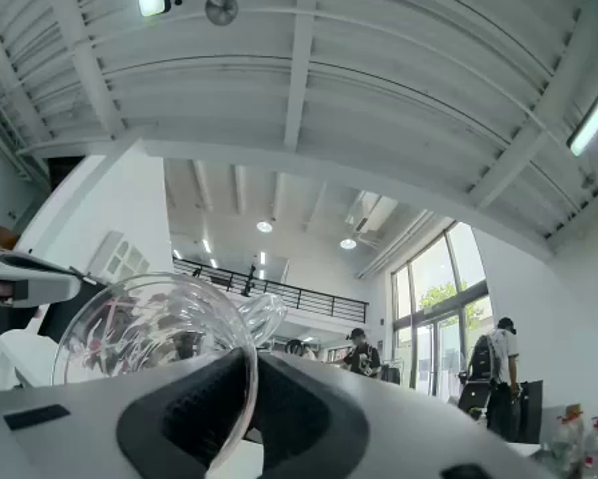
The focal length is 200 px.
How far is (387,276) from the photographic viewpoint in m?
6.808

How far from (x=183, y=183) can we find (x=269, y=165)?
6.082 meters

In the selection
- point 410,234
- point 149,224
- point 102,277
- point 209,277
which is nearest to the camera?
point 102,277

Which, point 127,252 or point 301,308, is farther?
point 301,308

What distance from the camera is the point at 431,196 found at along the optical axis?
1.670 meters

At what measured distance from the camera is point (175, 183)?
6230mm

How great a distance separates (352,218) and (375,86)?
4.979 metres

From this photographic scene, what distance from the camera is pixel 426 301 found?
4.998 metres

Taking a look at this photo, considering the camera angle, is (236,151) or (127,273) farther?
(127,273)

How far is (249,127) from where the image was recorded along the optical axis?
161.1cm

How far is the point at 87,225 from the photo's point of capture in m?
1.516

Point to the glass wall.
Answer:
(146, 332)

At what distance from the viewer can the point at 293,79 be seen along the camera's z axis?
1.161m

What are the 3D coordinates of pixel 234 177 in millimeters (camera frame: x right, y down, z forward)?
(-2021, -2053, 6154)

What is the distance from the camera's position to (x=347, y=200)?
6.407 meters

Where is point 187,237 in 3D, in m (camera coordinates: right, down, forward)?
(-4.261, -0.107, 6.984)

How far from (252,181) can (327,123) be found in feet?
17.037

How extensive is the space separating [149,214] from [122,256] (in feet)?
3.053
